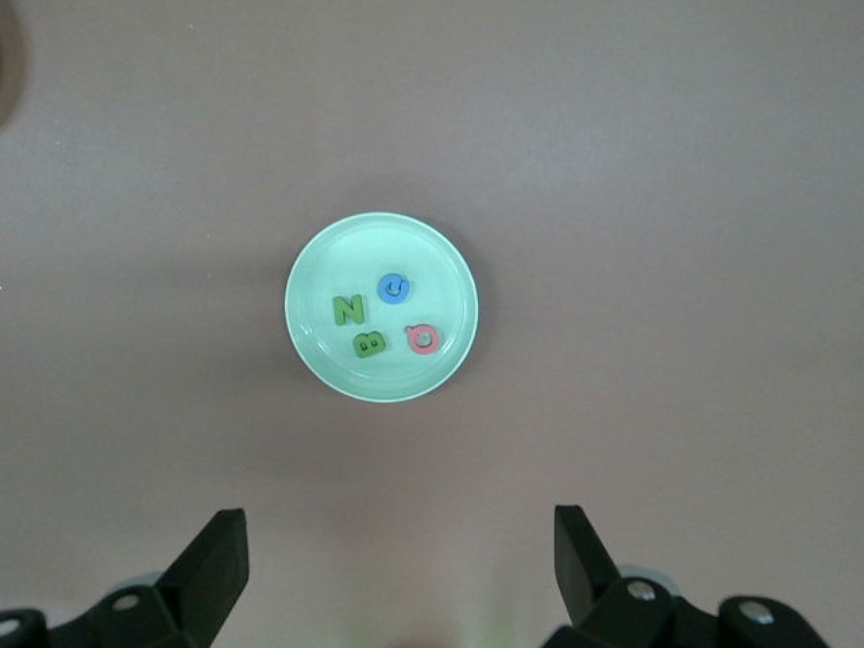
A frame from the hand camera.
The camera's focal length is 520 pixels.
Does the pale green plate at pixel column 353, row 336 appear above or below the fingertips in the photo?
above

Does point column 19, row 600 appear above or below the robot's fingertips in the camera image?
below

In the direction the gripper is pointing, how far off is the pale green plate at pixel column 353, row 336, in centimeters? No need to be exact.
40 centimeters

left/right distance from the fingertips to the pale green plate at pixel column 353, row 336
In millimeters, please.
74 millimeters left

